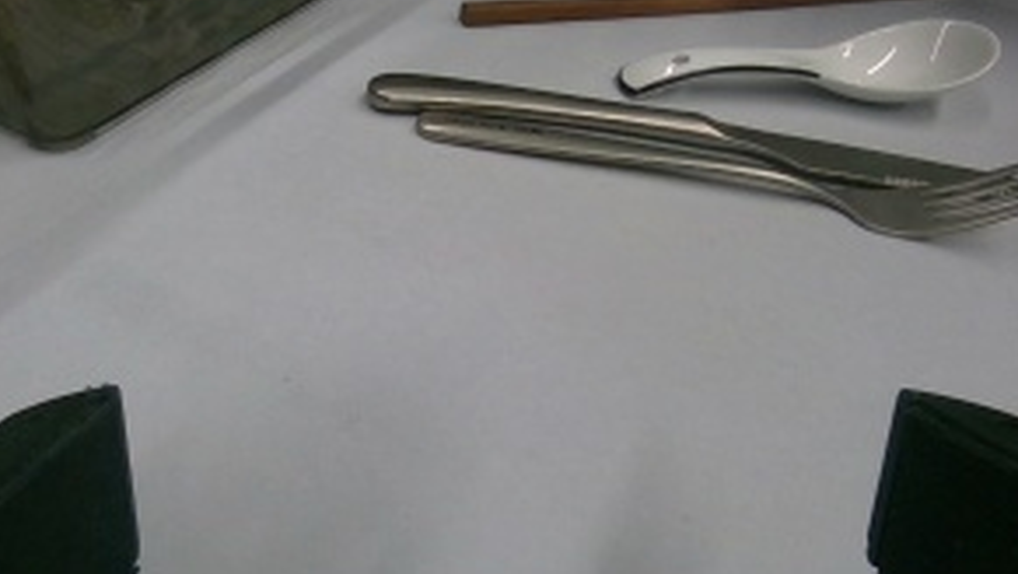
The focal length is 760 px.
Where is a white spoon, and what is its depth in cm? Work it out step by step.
Position in the image: (904, 61)
Endpoints: (638, 61), (995, 61)
Span in the image = 995 - 638 = 357 px
Physical span ≈ 12.4 cm
Distance = focal length · physical span / span in the image = 760 · 12.4 / 357 = 26.4 cm
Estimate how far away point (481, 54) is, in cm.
27.4
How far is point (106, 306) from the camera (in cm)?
17.9
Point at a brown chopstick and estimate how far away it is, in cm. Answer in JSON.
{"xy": [481, 12], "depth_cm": 28.9}
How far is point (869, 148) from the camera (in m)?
0.256
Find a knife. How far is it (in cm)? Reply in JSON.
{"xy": [400, 92], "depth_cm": 24.1}
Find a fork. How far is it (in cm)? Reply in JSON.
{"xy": [960, 204], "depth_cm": 22.7}
